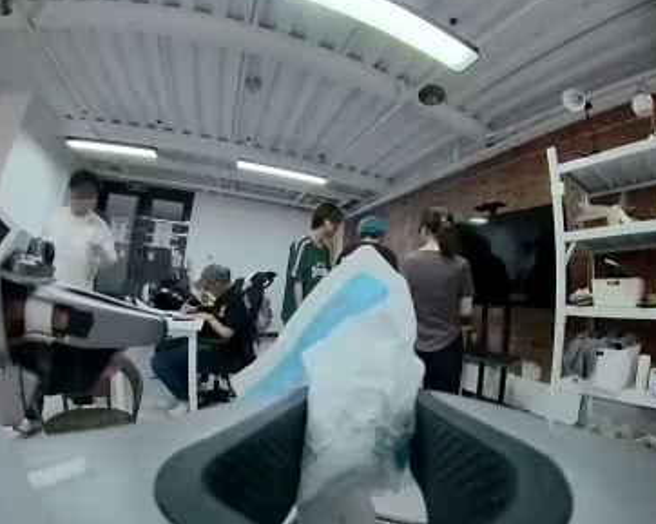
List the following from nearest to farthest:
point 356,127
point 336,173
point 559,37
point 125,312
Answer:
1. point 125,312
2. point 559,37
3. point 356,127
4. point 336,173

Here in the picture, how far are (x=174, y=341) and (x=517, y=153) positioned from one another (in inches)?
133.86

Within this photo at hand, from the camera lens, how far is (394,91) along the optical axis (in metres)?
2.01

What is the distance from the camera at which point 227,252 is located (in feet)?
16.57

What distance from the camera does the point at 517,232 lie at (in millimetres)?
1639

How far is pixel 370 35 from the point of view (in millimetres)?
1621

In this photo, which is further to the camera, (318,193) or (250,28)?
(318,193)

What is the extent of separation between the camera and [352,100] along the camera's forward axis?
2427mm

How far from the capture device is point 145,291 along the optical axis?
214.0 cm

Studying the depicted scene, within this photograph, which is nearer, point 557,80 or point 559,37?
point 559,37

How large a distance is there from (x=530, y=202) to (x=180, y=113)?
12.387 feet

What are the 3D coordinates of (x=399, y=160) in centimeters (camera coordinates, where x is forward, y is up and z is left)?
(357.2, 141.8, -97.2)

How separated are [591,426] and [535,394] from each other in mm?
838

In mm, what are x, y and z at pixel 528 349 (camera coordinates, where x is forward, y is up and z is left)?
(1856, -740, -1639)

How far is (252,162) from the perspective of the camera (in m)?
3.24

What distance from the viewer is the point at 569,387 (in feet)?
3.45

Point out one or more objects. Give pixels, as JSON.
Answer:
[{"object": "packet", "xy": [357, 347]}]

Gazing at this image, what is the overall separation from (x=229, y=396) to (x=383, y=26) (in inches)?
106.82
